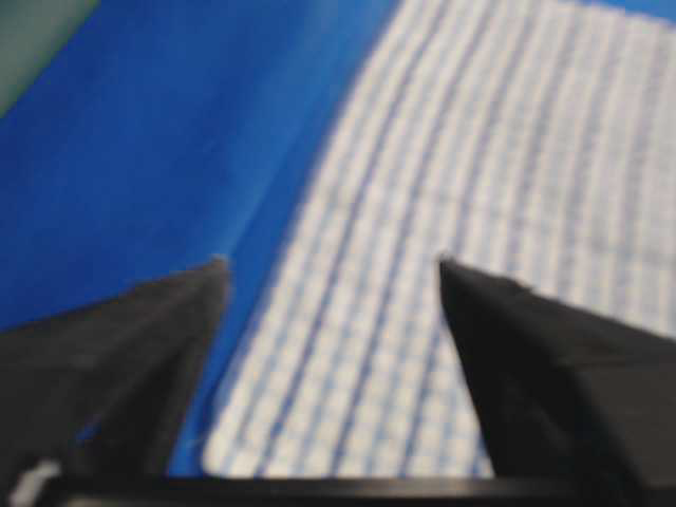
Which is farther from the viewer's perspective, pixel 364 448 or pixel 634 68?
pixel 634 68

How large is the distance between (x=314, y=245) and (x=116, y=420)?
0.705 feet

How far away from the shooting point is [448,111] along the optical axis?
0.386 m

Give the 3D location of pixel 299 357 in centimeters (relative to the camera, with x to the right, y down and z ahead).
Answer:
(-1.2, 4.9, 30.6)

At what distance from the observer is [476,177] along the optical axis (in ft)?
1.177

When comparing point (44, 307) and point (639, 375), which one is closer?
point (639, 375)

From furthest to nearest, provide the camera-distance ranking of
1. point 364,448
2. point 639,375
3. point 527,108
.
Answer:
point 527,108 > point 364,448 > point 639,375

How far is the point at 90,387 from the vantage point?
0.094m

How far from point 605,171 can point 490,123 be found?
0.222 ft

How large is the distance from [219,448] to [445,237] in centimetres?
14.9

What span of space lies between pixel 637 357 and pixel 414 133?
293 mm

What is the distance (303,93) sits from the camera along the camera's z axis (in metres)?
0.396

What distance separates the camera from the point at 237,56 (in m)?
0.412

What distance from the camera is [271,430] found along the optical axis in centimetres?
28.7

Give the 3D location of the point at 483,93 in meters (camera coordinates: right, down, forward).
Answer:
(0.092, -0.091, 0.394)

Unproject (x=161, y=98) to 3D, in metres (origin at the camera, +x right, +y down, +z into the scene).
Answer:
(-0.096, -0.088, 0.391)

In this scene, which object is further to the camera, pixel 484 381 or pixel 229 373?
pixel 229 373

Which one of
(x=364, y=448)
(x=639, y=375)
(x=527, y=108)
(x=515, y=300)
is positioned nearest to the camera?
(x=639, y=375)

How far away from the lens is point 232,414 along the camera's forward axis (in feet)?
0.953

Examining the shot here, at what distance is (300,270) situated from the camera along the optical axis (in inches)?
13.03

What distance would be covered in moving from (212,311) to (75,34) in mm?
331

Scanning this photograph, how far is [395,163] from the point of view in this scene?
0.366m
